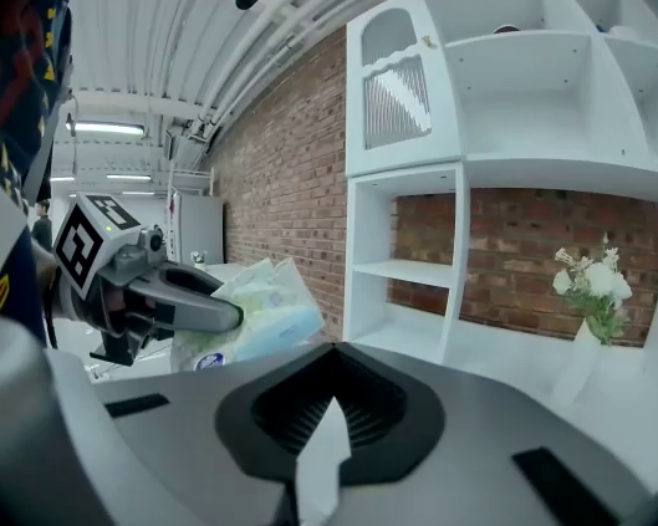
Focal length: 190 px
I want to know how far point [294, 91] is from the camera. About 112.2 cm.
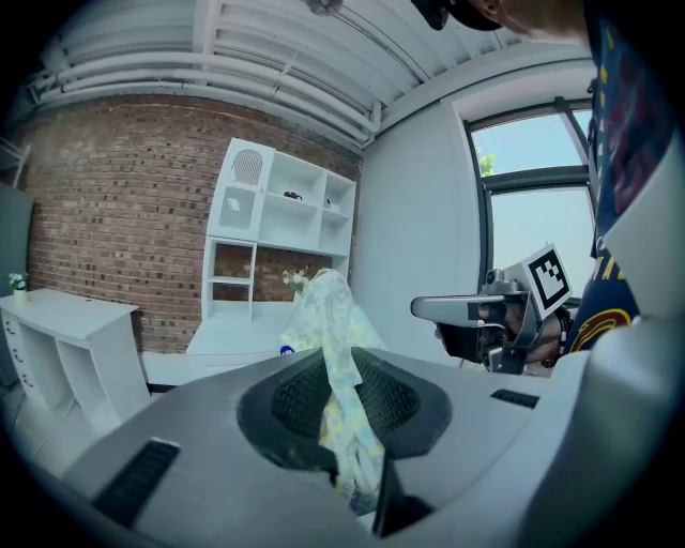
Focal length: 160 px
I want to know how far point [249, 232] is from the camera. About 87.4 cm.
